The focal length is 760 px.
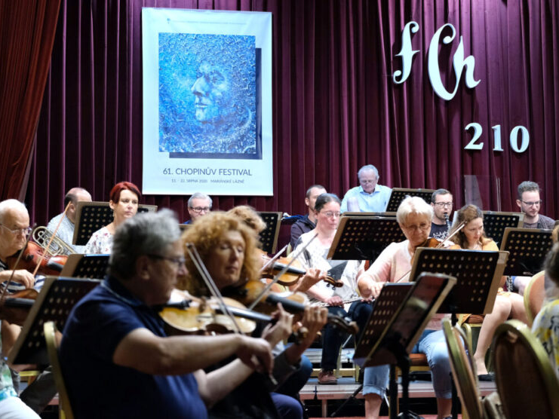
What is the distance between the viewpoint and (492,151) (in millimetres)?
8452

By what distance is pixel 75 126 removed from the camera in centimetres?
749

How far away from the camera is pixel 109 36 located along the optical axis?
24.8 feet

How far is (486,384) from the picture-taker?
445 centimetres

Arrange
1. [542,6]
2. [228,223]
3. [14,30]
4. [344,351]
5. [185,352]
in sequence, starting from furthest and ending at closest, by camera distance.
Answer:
1. [542,6]
2. [14,30]
3. [344,351]
4. [228,223]
5. [185,352]

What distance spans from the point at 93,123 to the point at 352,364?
3.82 m

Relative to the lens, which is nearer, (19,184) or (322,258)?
(322,258)

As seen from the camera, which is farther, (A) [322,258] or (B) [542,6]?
(B) [542,6]

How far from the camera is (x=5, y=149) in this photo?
7079mm

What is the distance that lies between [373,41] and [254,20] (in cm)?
135

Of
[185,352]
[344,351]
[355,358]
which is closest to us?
[185,352]

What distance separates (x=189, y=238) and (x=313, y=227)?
423 centimetres

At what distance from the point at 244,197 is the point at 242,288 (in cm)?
527

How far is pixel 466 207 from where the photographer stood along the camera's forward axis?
4.87m

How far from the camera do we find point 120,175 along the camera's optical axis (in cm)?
760

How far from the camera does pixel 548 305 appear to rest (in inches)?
82.1

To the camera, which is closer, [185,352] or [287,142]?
[185,352]

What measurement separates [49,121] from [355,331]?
19.0 ft

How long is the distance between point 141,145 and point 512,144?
13.3 feet

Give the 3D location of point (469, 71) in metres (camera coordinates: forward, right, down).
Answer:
(8.30, 2.08, -1.51)

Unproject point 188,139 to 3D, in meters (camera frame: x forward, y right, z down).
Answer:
(7.64, -0.92, -0.71)

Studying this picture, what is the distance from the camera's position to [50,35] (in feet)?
23.5

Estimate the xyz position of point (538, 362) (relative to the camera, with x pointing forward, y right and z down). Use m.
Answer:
(1.70, 0.58, 0.34)
